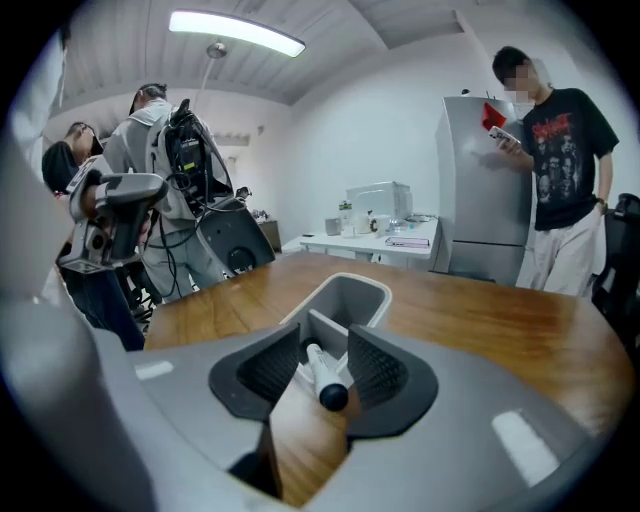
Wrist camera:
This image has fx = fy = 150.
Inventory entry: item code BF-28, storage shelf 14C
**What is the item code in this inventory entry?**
BF-28

**Range to the spot located at (344,299)?**
About 8.5 in

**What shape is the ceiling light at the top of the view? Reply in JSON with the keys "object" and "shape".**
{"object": "ceiling light", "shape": "long rectangle"}

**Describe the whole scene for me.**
A fisheye view shows a white-walled room with a wooden table in front, where a gray gripper with black textured jaws is at a white and black marker, next to a light-colored tray. On the right, a person in a black graphic T-shirt stands by a silver fridge looking at a phone, and on the left are other people, one wearing a backpack with cables. A white table with assorted items stands against the back wall.

